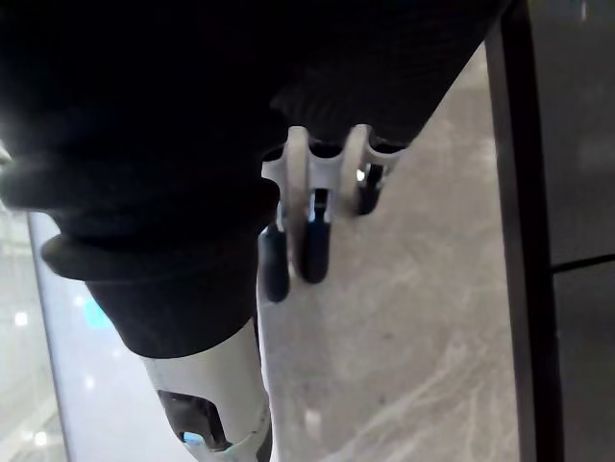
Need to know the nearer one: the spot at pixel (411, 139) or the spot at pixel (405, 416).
spot at pixel (411, 139)

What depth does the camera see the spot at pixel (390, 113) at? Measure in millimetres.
74

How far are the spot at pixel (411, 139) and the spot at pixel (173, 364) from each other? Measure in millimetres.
96

